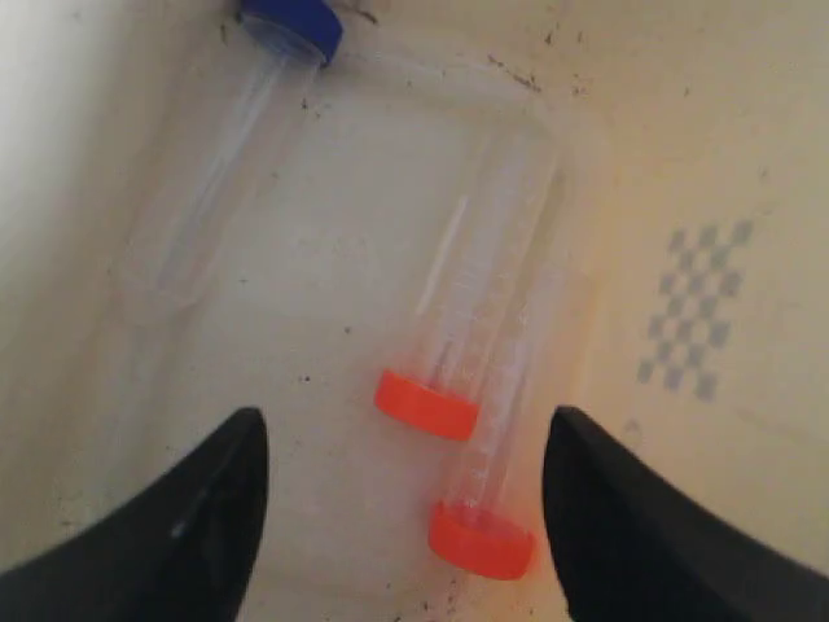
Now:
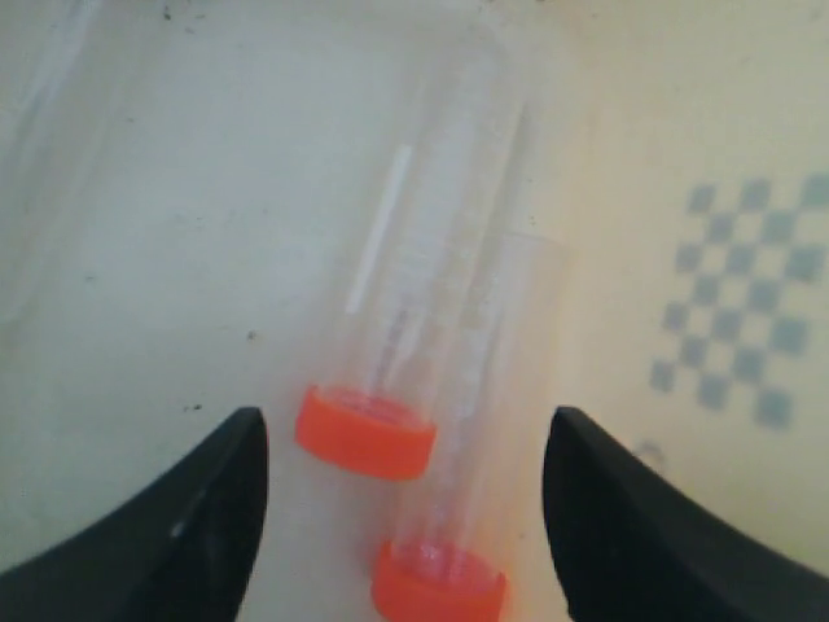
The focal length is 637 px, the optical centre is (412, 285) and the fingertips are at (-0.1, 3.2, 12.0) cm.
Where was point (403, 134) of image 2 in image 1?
[464, 187]
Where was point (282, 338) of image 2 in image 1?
[369, 331]
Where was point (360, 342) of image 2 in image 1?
[425, 337]
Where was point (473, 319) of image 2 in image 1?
[512, 326]
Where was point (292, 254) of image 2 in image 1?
[381, 270]
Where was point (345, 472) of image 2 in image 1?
[408, 433]
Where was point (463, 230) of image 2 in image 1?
[504, 259]
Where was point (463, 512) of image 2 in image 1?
[498, 474]
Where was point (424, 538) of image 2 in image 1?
[466, 491]
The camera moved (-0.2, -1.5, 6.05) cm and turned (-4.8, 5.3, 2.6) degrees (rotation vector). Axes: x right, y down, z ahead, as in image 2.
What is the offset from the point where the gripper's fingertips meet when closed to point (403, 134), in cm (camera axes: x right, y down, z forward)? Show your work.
Same point in image 1: (464, 187)
Lens distortion: small
With the camera's turn undone = (464, 187) rotated by (4.8, -5.3, -2.6) degrees = (400, 131)
Parallax in x = 400 - 403 = -3 px, too small to triangulate
Estimated depth: about 17.1 cm
Right of the camera = (x - centre x) * depth / focal length = (403 - 412) * 17.1 / 637 = -0.2 cm
Down from the camera = (y - centre y) * depth / focal length = (134 - 285) * 17.1 / 637 = -4.1 cm
From the fingertips = (right, down, depth) - fingertips = (-0.2, -4.1, 17.1) - (-0.1, 3.2, 12.0) = (-0.1, -7.3, 5.1) cm
Between the fingers? no
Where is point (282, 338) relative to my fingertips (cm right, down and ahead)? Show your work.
Same point in image 1: (369, 331)
Lens distortion: small
With the camera's turn undone = (369, 331) rotated by (4.8, -5.3, -2.6) degrees = (310, 281)
Parallax in y = 281 - 338 = -57 px
Pixels from centre = 281 - 285 = -4 px
Depth = (focal length * move down - pixels from centre * move ahead) / parallax = (637 * (-1.5) - (-4) * 6.05) / (-57) = (-955.5 - (-24.2)) / (-57) = -931.3 / (-57) = 16.3 cm
Right of the camera = (x - centre x) * depth / focal length = (282 - 412) * 16.3 / 637 = -3.3 cm
Down from the camera = (y - centre y) * depth / focal length = (338 - 285) * 16.3 / 637 = 1.4 cm
From the fingertips = (right, down, depth) - fingertips = (-3.3, 1.4, 16.3) - (-0.1, 3.2, 12.0) = (-3.2, -1.8, 4.3) cm
Between the fingers? no
